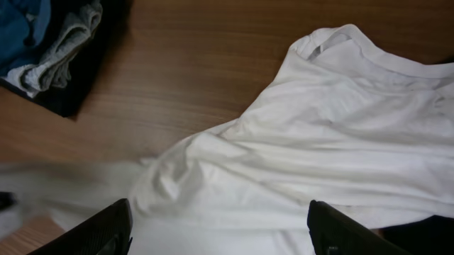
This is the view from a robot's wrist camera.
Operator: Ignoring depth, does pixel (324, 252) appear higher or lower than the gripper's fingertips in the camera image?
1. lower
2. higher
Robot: 1
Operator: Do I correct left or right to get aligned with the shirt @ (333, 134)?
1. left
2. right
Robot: 2
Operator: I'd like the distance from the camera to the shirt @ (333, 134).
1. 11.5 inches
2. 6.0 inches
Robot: 1
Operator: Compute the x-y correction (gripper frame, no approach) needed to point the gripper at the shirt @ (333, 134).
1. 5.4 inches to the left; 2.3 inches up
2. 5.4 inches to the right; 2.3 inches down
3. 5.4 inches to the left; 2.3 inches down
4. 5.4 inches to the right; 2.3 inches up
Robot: 2
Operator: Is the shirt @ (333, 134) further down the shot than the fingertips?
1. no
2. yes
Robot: 1
